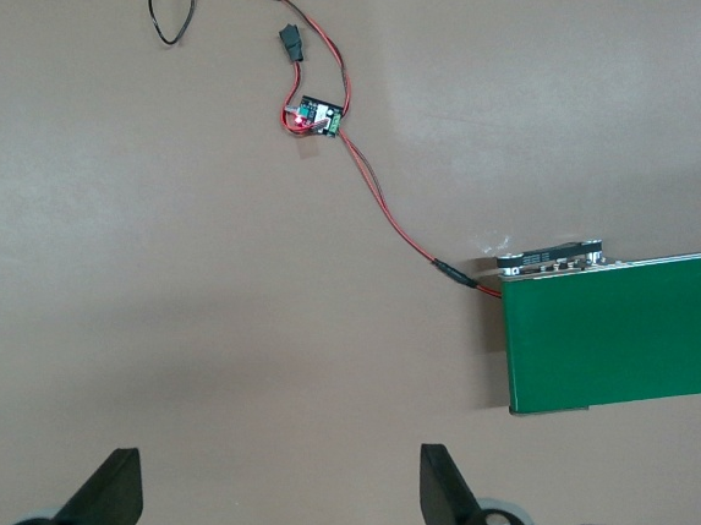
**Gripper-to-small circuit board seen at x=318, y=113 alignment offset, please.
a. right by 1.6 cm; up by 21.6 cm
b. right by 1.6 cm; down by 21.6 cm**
a

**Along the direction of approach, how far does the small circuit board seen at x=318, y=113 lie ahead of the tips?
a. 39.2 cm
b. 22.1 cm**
a

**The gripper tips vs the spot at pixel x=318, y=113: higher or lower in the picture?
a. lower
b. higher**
a

